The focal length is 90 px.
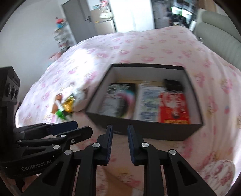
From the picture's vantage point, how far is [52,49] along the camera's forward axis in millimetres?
1652

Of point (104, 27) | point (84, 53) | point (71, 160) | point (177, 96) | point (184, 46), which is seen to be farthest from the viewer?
point (104, 27)

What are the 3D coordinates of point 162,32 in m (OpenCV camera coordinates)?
(0.469, -0.770, 0.717)

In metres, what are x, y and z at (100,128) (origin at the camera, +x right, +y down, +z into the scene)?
(-0.064, 0.084, 0.292)

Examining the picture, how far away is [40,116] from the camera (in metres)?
0.380

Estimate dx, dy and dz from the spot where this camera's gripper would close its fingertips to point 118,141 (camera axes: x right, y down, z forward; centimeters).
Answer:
(-0.5, 8.6, 14.5)

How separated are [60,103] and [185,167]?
524 mm

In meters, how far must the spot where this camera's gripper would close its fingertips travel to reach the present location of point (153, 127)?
0.101

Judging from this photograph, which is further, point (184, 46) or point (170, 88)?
point (184, 46)

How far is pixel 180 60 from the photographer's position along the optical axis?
0.423 metres

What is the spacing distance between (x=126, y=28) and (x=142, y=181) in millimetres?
2145

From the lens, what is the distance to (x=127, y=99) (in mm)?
304

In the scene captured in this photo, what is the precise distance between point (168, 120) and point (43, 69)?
252.0 cm

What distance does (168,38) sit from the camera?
615mm

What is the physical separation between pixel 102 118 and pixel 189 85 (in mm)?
277

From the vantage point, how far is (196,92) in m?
0.284

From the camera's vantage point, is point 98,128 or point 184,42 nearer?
point 98,128

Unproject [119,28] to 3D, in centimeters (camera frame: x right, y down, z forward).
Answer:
(-0.2, -153.2, 149.5)

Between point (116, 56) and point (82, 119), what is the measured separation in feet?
1.508

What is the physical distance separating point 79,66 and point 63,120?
420 millimetres

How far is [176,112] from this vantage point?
0.242 metres

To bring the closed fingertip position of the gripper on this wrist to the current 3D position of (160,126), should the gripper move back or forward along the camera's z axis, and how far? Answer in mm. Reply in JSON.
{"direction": "forward", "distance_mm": 57}

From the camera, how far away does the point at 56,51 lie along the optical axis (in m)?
1.784

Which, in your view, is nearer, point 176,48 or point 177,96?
point 177,96

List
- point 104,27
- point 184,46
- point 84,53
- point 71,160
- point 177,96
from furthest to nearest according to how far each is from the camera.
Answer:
1. point 104,27
2. point 84,53
3. point 184,46
4. point 177,96
5. point 71,160

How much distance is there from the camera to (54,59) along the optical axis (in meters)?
1.611

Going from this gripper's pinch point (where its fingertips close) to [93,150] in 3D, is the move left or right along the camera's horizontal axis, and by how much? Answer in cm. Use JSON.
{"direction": "left", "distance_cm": 2.3}
